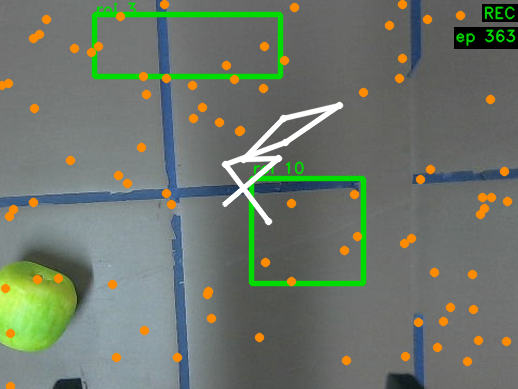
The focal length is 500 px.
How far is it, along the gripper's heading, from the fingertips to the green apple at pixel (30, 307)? 26.7 centimetres
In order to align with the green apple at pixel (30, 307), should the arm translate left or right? left
